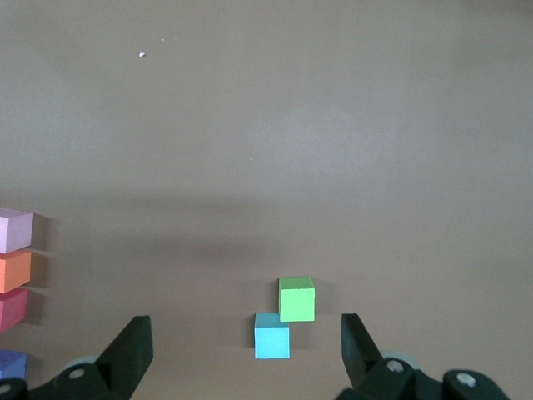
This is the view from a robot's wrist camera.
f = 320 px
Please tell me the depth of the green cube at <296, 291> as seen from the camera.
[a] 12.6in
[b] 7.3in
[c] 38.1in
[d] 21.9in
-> [d] 21.9in
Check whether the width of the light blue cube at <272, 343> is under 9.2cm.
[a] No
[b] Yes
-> [b] Yes
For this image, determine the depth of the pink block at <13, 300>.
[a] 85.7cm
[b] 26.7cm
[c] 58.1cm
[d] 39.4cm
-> [c] 58.1cm
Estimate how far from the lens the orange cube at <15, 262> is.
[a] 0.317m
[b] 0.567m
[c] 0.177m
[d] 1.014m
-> [b] 0.567m
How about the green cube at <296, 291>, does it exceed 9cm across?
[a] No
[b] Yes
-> [a] No
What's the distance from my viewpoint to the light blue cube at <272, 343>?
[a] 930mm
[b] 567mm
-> [b] 567mm
